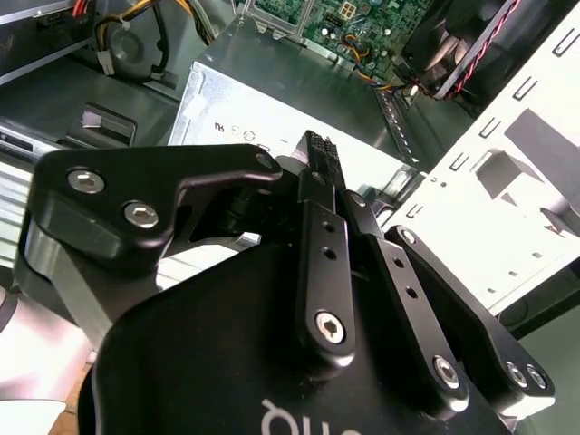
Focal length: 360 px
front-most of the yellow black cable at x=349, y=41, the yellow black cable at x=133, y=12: the yellow black cable at x=133, y=12
